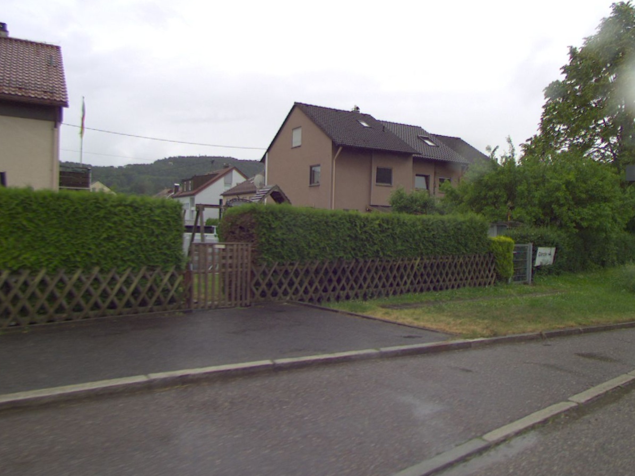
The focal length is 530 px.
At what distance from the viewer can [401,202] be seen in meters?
18.3

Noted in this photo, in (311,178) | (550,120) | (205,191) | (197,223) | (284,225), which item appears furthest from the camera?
(205,191)

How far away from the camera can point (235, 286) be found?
27.8 feet

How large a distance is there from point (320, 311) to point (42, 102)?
48.9ft

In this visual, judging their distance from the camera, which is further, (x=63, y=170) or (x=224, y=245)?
(x=63, y=170)

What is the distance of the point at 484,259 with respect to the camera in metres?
12.8

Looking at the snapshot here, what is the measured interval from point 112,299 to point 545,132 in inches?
962

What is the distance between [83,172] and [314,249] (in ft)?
54.3

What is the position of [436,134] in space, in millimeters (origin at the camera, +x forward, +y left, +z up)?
(45201, -10336, 8571)

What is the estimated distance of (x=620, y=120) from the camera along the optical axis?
78.7 feet

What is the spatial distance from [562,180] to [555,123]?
10947mm

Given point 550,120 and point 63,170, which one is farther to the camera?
point 550,120

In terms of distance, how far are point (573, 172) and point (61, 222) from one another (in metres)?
14.0

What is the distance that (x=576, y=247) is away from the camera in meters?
15.7

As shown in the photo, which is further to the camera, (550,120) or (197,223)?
(550,120)

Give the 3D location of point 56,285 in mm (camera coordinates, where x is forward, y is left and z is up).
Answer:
(6863, 3368, -597)

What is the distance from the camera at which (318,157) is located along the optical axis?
3290 centimetres

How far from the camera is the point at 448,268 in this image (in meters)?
11.8

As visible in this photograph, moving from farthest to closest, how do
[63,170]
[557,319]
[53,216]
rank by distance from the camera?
[63,170] → [557,319] → [53,216]

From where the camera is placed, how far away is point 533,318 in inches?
317

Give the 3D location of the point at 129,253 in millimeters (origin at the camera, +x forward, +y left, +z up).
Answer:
(7380, 2614, -202)

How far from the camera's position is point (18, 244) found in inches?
257

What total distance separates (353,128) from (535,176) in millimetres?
18032
